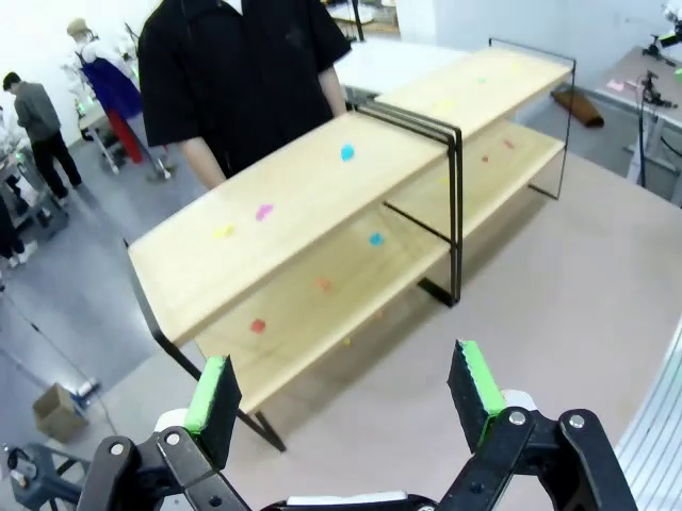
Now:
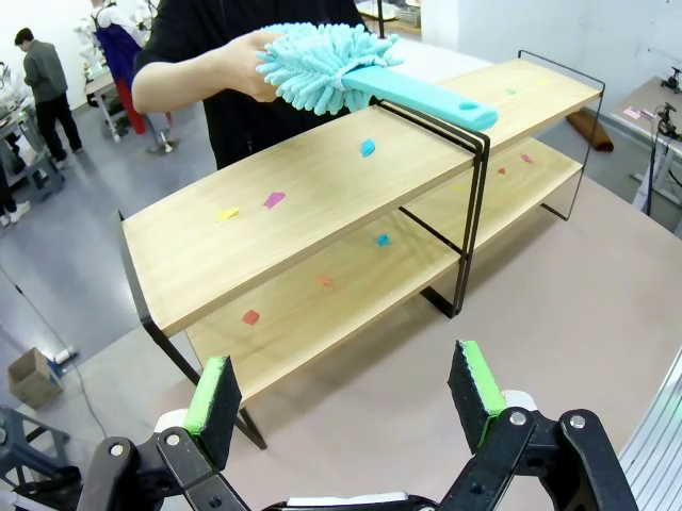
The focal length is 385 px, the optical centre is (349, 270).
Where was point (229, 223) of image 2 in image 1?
[225, 238]
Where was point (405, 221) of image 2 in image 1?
[395, 219]
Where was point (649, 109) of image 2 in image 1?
[632, 79]
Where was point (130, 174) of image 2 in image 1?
[132, 204]
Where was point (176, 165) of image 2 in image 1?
[176, 190]
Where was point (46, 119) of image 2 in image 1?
[43, 158]
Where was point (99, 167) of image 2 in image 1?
[101, 200]
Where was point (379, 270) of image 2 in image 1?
[374, 268]
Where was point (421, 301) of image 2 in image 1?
[421, 294]
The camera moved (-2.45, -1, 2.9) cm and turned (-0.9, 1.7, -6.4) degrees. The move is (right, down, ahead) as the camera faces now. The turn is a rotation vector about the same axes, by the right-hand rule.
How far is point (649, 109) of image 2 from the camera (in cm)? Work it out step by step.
Same point in image 1: (632, 79)
Lens distortion: too large to triangulate
Estimated depth ≈ 142.5 cm
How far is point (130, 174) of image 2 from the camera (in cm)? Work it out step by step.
Same point in image 1: (132, 204)
Lens distortion: too large to triangulate
Estimated depth ≈ 262.2 cm
